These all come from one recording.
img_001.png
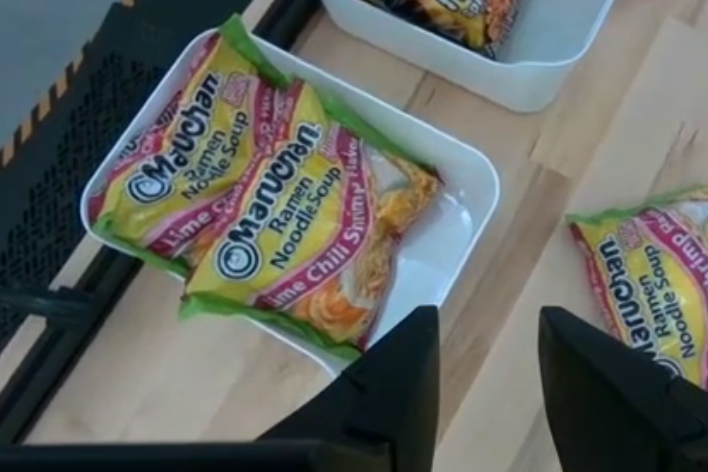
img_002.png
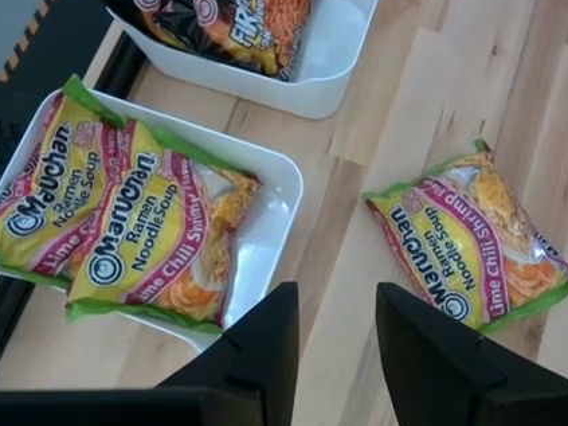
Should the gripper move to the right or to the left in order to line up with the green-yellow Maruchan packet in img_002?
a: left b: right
b: right
